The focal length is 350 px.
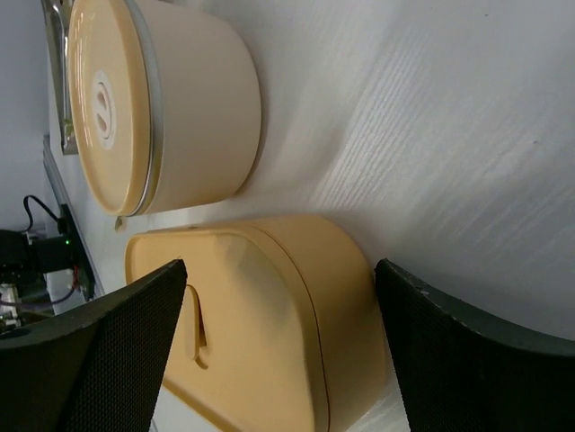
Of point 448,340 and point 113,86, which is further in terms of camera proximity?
point 113,86

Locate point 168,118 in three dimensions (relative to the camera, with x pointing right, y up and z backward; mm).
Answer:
(-52, 44, -152)

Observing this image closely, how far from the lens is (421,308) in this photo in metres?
0.101

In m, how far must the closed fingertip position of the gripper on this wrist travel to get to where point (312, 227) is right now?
0.022

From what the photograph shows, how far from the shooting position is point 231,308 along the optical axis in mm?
153

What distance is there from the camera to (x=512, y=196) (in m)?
0.108

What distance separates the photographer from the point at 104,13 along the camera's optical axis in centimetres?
15.3

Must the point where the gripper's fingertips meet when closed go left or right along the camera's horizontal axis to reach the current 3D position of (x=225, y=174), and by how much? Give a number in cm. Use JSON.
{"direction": "left", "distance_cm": 3.0}

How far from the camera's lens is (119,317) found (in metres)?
0.091

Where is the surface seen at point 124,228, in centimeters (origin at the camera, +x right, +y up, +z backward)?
(-19.2, -1.1, -41.3)

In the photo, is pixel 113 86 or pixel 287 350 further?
pixel 113 86

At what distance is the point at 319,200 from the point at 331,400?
8.6 cm

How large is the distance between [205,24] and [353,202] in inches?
4.58

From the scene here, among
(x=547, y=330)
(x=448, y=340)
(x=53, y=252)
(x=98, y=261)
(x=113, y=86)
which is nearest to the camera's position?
(x=448, y=340)

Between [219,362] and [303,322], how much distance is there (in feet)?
0.230

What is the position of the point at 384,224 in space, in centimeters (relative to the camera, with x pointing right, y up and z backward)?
(4.0, -0.2, -14.5)

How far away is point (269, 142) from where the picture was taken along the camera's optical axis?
0.628ft

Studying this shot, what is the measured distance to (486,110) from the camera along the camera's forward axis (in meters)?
0.110

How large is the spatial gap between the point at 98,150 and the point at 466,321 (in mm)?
211

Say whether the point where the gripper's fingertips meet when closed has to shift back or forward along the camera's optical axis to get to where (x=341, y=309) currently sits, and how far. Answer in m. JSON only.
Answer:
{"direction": "back", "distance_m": 0.019}

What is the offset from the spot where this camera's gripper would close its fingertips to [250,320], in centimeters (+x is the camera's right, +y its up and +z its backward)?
(-1.1, -2.1, 0.6)

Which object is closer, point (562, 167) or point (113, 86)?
point (562, 167)

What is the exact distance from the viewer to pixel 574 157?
96 millimetres

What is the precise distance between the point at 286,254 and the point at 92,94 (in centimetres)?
16.0

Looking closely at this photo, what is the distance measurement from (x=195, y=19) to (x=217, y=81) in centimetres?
3.6

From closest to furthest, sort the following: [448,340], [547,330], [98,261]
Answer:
[448,340] → [547,330] → [98,261]

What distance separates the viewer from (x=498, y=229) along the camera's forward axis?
4.43 inches
